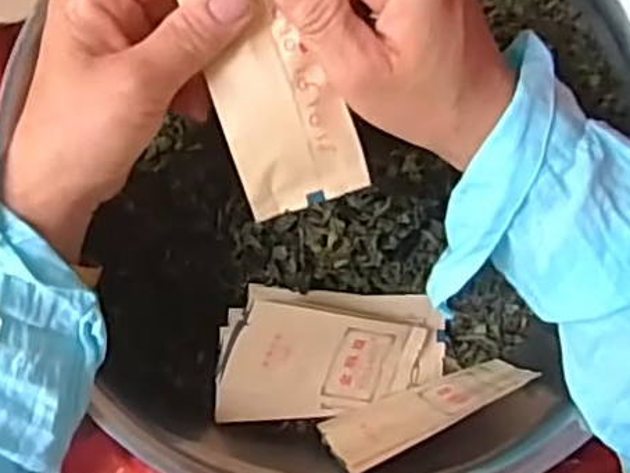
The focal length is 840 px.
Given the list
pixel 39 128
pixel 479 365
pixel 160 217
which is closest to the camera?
pixel 39 128

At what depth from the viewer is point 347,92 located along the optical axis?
34.1 cm

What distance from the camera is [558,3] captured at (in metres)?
0.46

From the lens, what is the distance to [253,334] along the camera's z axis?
41.5cm

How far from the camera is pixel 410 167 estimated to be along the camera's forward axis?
0.43 meters

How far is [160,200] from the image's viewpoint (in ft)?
1.41

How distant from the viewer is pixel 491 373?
18.03 inches

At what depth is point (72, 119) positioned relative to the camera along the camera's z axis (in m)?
0.32

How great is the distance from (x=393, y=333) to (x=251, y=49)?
0.18 metres

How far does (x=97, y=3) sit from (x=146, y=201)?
0.421 feet

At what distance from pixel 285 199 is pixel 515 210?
96 millimetres

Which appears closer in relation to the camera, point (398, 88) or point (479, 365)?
point (398, 88)

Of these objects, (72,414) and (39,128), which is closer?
(39,128)

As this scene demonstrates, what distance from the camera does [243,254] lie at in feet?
1.47

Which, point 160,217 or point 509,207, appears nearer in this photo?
point 509,207

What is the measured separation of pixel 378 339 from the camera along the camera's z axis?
0.45 meters

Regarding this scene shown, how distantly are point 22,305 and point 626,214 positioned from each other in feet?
0.82

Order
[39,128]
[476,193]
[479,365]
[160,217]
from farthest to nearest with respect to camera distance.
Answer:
1. [479,365]
2. [160,217]
3. [476,193]
4. [39,128]

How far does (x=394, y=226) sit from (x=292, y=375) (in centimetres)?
9.5

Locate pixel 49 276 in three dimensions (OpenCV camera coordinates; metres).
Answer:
(-0.107, 0.016, 0.333)

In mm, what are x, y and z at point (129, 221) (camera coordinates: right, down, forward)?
(-95, -8, 428)

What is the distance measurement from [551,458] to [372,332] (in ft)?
0.36

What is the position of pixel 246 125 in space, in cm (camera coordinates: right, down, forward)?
(-2.8, -4.5, 34.3)
